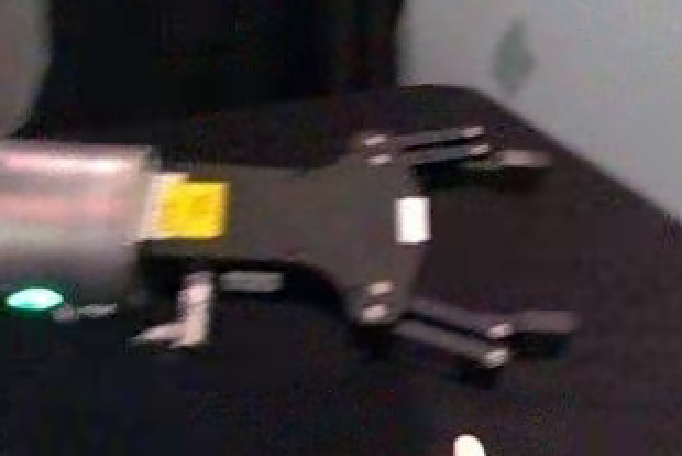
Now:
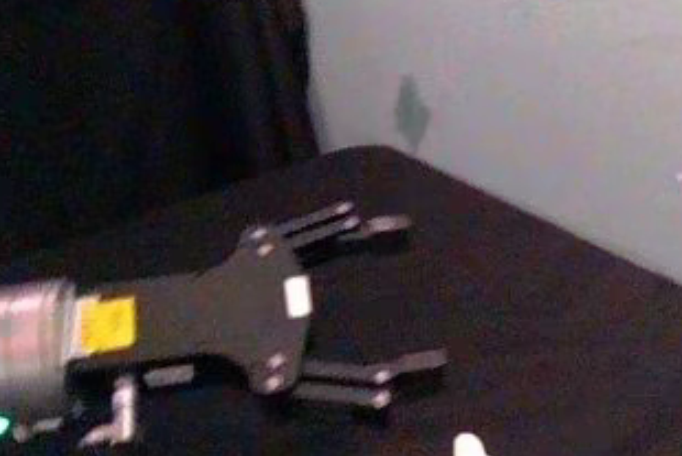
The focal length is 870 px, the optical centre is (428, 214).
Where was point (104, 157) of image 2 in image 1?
[179, 44]
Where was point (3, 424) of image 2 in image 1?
[53, 299]
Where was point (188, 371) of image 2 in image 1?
[274, 280]
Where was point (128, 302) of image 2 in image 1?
[218, 189]
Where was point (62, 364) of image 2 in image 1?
[133, 244]
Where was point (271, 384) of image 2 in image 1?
[371, 314]
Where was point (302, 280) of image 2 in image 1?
[420, 203]
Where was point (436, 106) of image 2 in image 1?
[545, 55]
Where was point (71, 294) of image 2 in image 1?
[156, 166]
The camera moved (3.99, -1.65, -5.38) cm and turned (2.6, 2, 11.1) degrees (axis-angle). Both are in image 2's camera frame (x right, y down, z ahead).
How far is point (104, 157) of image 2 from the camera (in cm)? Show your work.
Same point in image 1: (179, 44)
Lens distortion: small
Corrected for the turn = (179, 44) rotated by (-2.6, -2, -11.1) degrees = (123, 137)
Shift in y = 137 − 157 = -20 px
Pixels from centre = 137 − 214 = -77 px
Depth = (focal length × move down − pixels from centre × move ahead) / shift = (870 × (-1.65) − (-77) × (-5.38)) / (-20) = (-1435.5 − 414.26) / (-20) = -1849.76 / (-20) = 92.5 cm
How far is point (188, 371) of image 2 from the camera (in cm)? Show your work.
Same point in image 1: (274, 280)
Lens distortion: small
Corrected for the turn = (274, 280) rotated by (-2.6, -2, -11.1) degrees = (261, 352)
Shift in x = 261 − 188 = 73 px
Pixels from centre = 261 − 428 = -167 px
Depth = (focal length × move right − pixels from centre × move ahead) / shift = (870 × 3.99 − (-167) × (-5.38)) / 73 = (3471.3 − 898.46) / 73 = 2572.84 / 73 = 35.2 cm
